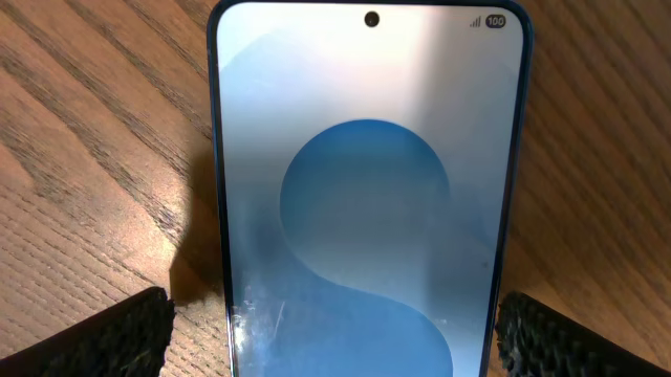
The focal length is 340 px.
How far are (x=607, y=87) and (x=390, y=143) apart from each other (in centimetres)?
6.3

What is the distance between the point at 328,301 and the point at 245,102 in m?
0.057

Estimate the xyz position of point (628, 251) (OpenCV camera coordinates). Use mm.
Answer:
(89, 19, 103)

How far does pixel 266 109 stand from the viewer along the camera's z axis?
0.081m

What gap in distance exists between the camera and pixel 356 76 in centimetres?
8.0

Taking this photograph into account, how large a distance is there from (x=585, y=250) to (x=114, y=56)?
0.142 m

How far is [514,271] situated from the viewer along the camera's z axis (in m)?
0.103

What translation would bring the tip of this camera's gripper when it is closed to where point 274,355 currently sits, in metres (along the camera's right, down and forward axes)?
(-0.017, 0.014, 0.002)

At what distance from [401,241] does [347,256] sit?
0.58 inches

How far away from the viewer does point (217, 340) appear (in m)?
0.105

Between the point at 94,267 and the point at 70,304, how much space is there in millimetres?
15

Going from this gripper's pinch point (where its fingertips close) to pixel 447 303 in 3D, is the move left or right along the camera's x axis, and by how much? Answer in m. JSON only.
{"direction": "right", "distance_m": 0.032}

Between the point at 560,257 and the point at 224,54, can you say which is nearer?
the point at 224,54

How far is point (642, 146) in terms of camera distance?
3.75 inches

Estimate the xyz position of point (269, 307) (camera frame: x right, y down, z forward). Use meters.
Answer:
(-0.019, 0.033, 0.094)

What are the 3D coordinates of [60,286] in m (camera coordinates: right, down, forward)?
(-0.081, 0.028, 0.098)

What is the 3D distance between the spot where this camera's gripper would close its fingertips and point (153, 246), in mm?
55

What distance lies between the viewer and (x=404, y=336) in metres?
0.097

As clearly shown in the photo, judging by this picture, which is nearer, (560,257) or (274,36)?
(274,36)

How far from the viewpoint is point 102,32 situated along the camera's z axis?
83 millimetres

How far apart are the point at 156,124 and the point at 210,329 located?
62 mm

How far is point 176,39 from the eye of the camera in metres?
0.084

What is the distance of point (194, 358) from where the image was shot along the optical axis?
0.106 metres
